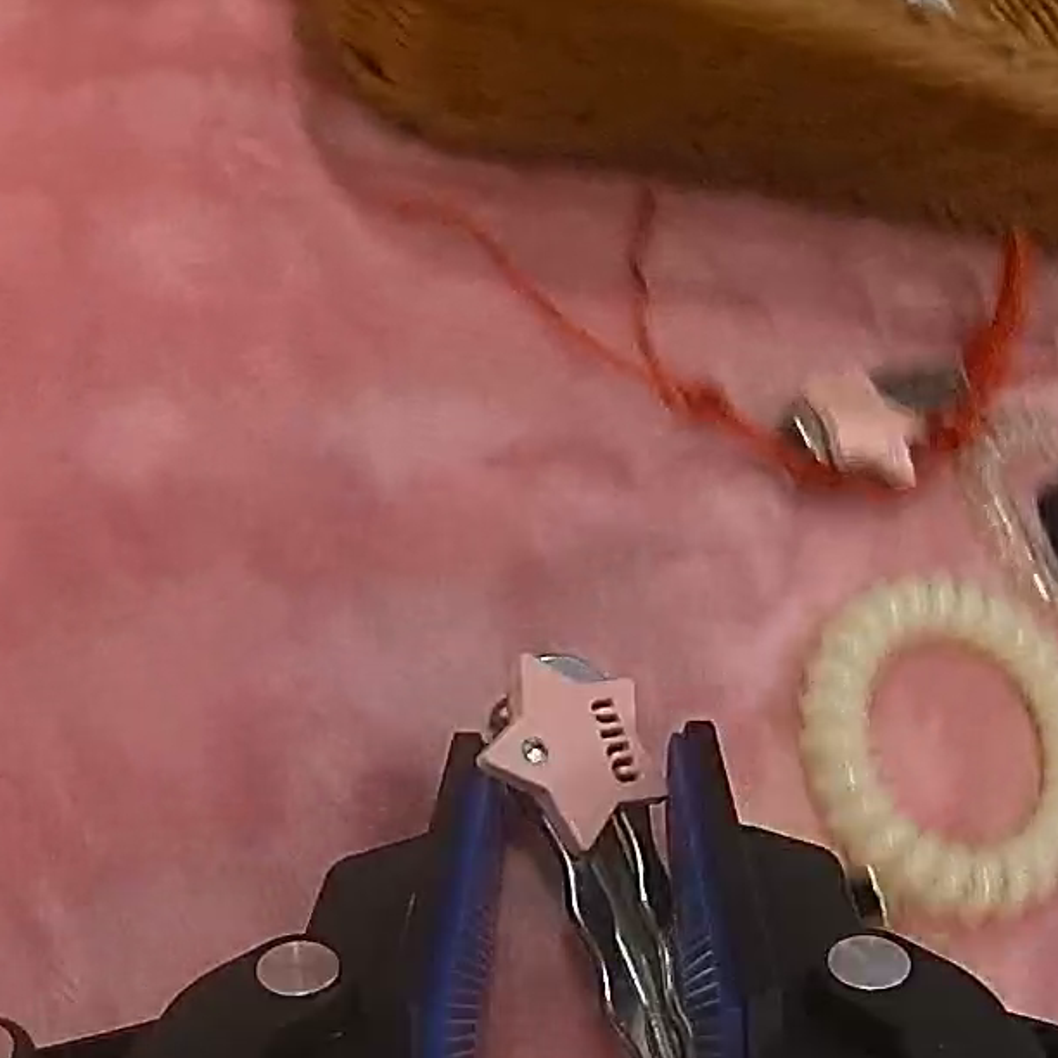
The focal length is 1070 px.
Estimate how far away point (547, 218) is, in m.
0.182
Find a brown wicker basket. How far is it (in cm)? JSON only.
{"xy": [517, 16], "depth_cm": 14.7}
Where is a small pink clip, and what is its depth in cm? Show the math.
Position in the image: (574, 749)
Opposite edges: (515, 680), (633, 803)
Size in the image = √((633 - 515)² + (803 - 680)²) = 170 px
True size ≈ 2.0 cm
Depth = focal length · true size / size in the image = 1070 · 2.0 / 170 = 12.6 cm
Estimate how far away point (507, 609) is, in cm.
13.7
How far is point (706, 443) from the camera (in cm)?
16.7
